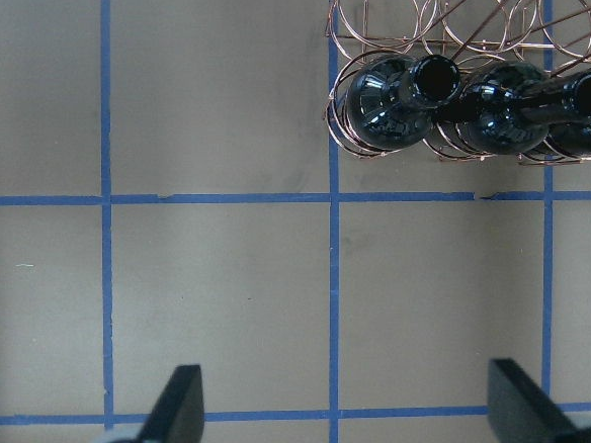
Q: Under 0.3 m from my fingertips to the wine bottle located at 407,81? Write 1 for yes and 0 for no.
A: 1
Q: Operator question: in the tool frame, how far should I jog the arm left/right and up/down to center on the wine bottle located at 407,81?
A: 0.044 m right and 0.116 m up
